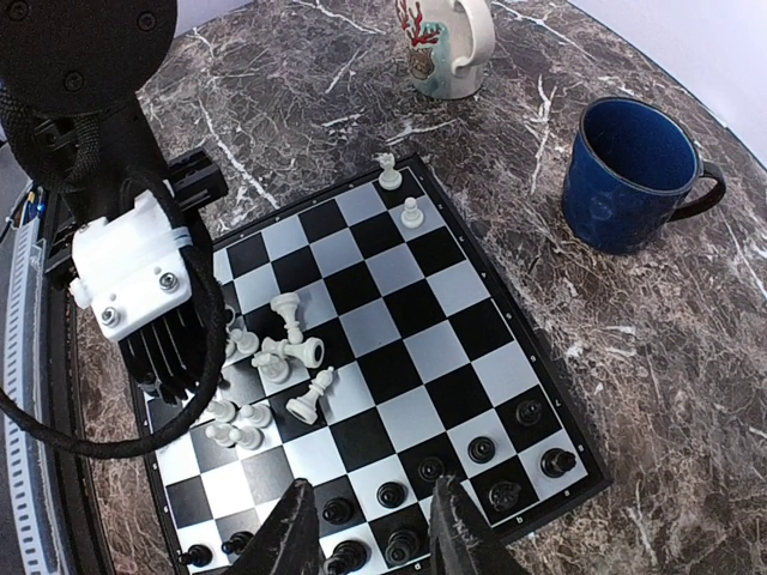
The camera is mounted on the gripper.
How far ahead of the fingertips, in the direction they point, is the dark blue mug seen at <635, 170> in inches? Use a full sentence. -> The approach-axis offset between the TCP and the dark blue mug seen at <635, 170> is 8.6 in.
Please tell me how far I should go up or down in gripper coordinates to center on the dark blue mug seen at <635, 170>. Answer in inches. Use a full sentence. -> The gripper's vertical error to the dark blue mug seen at <635, 170>, expressed in its own frame, is 2.2 in up.
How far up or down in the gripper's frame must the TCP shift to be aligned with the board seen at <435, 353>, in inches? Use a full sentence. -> The gripper's vertical error to the board seen at <435, 353>, expressed in its own frame, is 2.2 in down.
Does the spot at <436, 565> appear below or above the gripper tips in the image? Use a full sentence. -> In the image, the spot at <436, 565> is below the gripper tips.
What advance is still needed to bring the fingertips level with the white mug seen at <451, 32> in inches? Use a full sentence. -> Counting only the direction the gripper points, the white mug seen at <451, 32> is ahead of the jaw tips by 11.7 in.
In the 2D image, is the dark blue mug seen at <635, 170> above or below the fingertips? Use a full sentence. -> The dark blue mug seen at <635, 170> appears above the fingertips in the 2D image.
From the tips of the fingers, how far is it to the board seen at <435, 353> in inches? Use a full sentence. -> The distance separating the board from the fingertips is 6.3 in.
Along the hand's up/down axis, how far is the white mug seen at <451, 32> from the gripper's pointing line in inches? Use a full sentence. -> In the eye-in-hand camera, the up/down gap between the gripper's aim and the white mug seen at <451, 32> is 6.1 in up.
